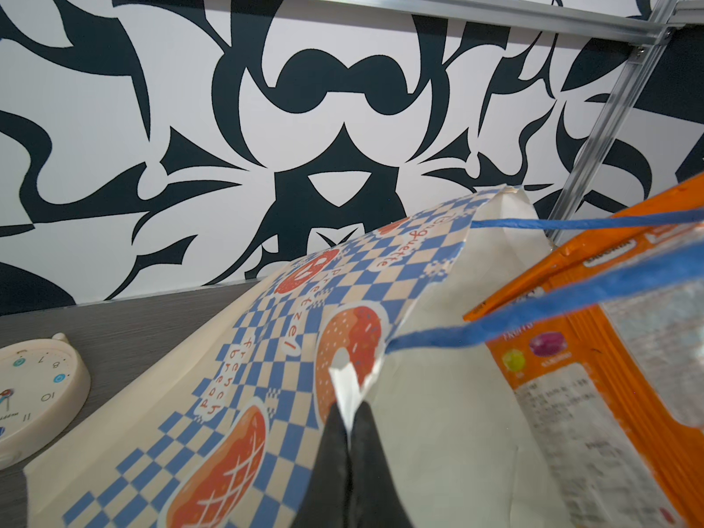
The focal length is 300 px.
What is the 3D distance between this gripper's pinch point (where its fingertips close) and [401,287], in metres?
0.05

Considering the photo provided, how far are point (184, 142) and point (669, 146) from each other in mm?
869

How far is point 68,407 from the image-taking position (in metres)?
0.32

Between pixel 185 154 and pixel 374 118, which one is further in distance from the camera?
pixel 374 118

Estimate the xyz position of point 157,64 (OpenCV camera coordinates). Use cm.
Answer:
(-24.1, -23.1, 35.0)

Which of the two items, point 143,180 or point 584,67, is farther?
point 584,67

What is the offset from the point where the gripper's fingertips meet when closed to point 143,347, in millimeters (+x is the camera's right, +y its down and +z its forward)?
(-285, 59, 308)

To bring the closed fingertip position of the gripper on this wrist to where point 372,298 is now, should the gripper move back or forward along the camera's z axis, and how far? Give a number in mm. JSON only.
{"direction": "forward", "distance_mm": 25}

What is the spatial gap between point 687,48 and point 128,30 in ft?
2.95

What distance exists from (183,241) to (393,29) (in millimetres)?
448

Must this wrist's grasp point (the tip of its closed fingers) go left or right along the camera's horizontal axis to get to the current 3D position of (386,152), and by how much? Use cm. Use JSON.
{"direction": "right", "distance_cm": 6.4}

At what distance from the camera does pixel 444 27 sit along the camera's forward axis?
440mm

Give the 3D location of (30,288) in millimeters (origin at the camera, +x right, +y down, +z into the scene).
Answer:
(-487, 35, 438)

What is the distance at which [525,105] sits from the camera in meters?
0.57

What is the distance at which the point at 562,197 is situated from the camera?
2.460ft

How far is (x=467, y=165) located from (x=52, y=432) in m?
0.72

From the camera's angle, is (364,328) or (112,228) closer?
(364,328)

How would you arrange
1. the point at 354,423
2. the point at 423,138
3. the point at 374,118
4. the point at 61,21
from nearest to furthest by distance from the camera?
the point at 354,423 → the point at 61,21 → the point at 374,118 → the point at 423,138

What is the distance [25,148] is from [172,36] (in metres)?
0.22

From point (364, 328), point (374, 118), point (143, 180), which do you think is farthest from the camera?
point (374, 118)

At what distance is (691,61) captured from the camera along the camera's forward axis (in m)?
0.53

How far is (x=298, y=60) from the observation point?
1.315 ft

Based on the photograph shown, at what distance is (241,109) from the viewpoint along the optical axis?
0.41 m

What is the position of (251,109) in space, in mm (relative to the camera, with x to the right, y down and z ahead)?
(-145, -208, 414)

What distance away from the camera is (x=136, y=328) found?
424 mm

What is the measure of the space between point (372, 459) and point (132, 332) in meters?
0.47

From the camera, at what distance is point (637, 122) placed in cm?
61.1
